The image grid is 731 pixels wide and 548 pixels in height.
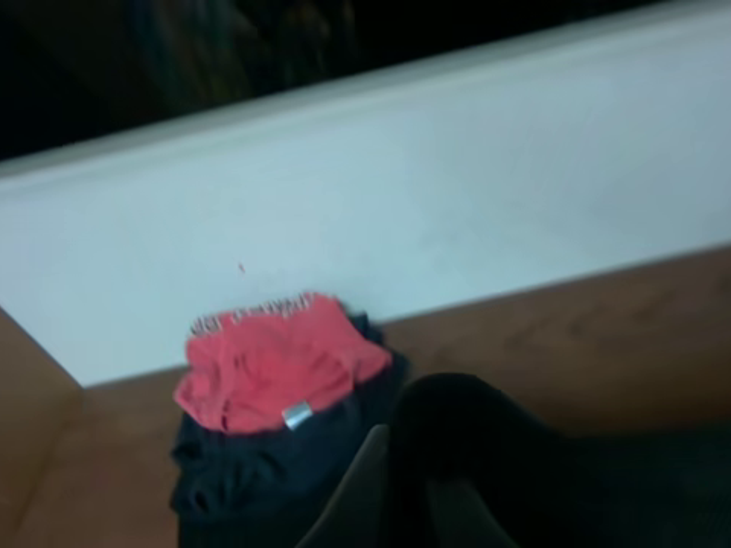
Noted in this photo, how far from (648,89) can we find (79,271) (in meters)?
0.801

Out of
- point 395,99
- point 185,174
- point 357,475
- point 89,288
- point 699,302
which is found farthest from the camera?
point 89,288

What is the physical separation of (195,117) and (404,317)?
424 millimetres

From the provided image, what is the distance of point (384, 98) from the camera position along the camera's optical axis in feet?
1.928

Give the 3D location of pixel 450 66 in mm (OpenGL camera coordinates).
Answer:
(101, 247, -580)

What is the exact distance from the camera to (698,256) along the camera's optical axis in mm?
749

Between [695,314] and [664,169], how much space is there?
0.213 metres

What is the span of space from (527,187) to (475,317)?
0.724ft

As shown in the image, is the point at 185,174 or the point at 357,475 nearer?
the point at 357,475

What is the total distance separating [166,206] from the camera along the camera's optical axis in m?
0.666

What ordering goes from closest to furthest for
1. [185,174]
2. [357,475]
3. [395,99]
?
[357,475] < [395,99] < [185,174]

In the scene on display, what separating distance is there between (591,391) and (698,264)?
0.307 meters

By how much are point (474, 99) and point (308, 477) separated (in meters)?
0.479

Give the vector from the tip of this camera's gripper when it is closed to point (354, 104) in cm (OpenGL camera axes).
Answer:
(-2.0, 23.6, -49.7)

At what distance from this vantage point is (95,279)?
73.8 cm

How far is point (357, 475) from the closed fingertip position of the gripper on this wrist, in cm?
2.6

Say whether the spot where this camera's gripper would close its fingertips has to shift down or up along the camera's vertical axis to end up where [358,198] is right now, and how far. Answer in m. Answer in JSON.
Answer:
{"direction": "up", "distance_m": 0.135}

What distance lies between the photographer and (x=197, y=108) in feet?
2.195

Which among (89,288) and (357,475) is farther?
(89,288)

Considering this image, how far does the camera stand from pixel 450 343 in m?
0.753

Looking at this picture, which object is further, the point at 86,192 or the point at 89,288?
the point at 89,288

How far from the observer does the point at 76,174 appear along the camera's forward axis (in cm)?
63.4

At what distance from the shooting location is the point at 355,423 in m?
0.575

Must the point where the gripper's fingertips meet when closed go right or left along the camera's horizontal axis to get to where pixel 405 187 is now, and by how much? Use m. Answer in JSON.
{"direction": "right", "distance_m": 0.048}

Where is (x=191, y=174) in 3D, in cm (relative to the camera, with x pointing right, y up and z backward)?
(-21.6, 12.5, -63.9)

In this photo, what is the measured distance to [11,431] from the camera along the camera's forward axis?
736 mm

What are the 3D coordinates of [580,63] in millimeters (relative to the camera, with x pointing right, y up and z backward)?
(257, 252, -567)
